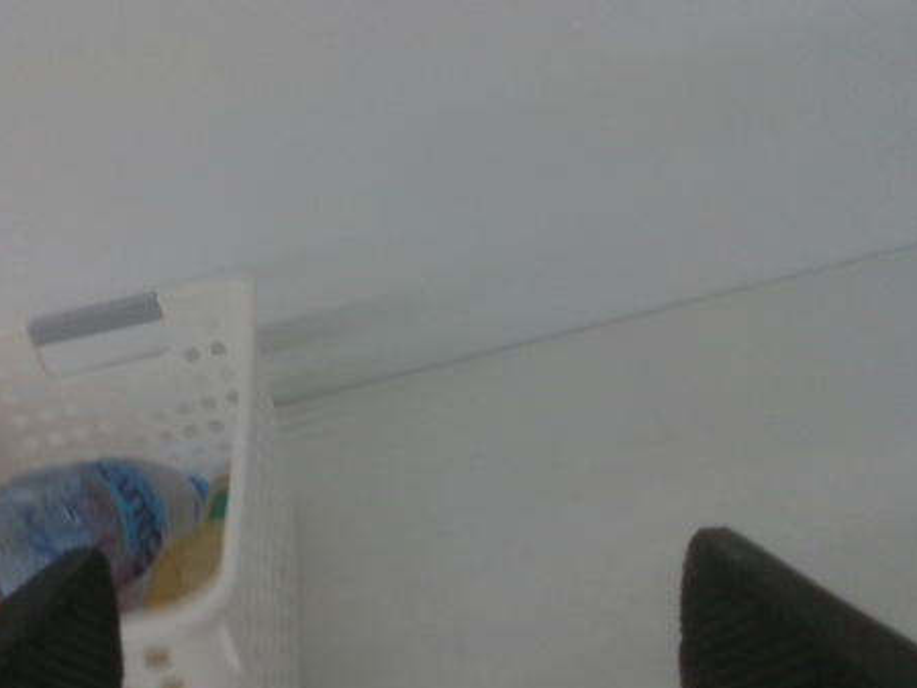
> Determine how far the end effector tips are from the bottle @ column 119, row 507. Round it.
approx. 34 cm
